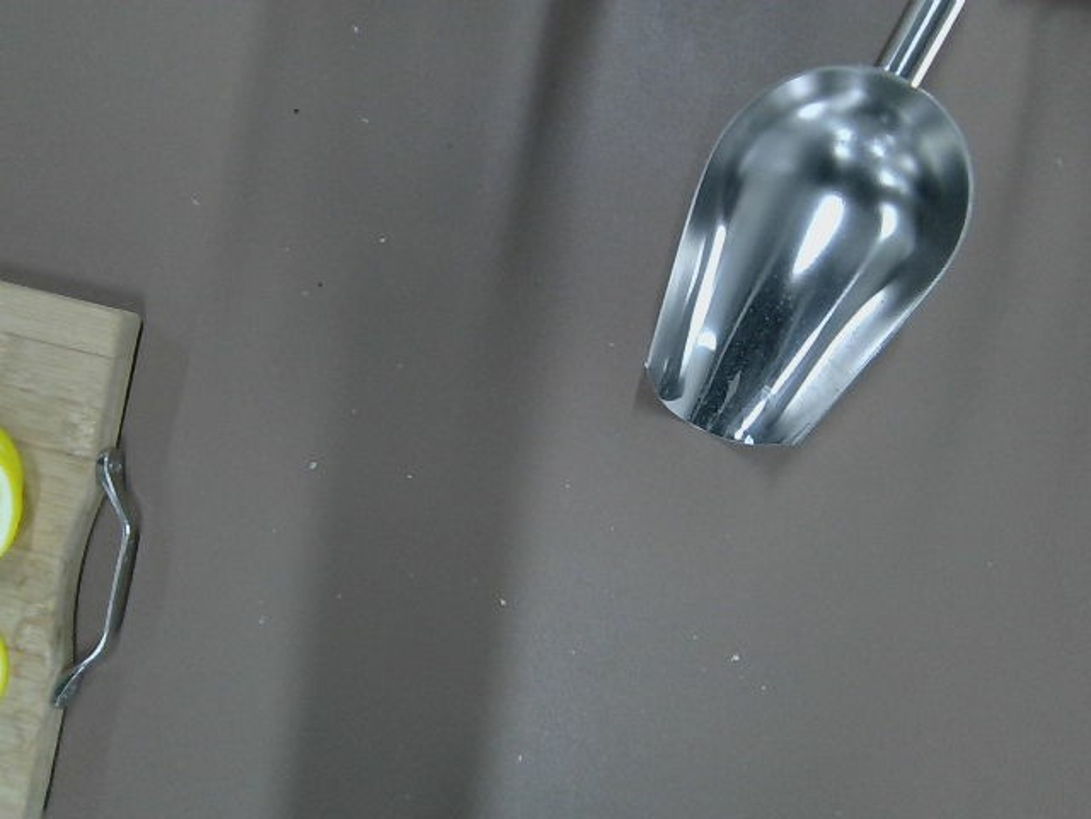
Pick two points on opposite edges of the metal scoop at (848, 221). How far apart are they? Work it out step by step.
True span ≈ 9.7 cm
Edges: (707, 163), (947, 262)
Apparent span = √((947 − 707)² + (262 − 163)²) = 260 px
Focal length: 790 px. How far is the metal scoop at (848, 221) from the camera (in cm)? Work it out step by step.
Distance from the camera = focal length × true span / apparent span = 790 × 9.7 / 260 = 29.5 cm
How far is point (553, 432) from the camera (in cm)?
34.1
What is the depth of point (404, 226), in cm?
34.2
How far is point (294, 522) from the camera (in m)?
0.350
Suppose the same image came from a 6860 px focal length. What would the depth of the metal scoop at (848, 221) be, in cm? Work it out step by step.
Distance from the camera = focal length × true span / apparent span = 6860 × 9.7 / 260 = 255.9 cm
